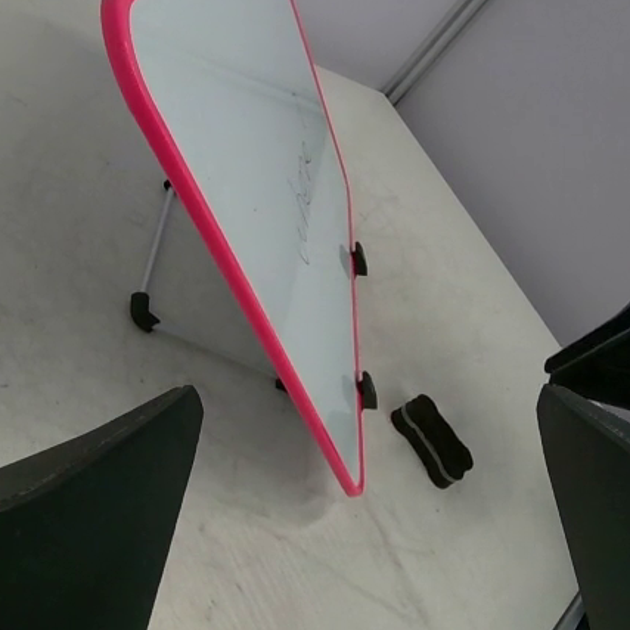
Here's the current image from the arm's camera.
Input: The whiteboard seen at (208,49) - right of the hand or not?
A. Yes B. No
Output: B. No
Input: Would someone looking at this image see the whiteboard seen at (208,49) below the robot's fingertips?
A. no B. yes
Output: A. no
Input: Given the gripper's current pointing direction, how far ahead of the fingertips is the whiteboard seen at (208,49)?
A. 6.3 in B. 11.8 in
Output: A. 6.3 in
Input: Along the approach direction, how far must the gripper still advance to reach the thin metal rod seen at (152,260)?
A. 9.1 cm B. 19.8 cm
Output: B. 19.8 cm
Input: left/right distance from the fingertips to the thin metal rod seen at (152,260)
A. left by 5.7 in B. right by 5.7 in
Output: A. left by 5.7 in
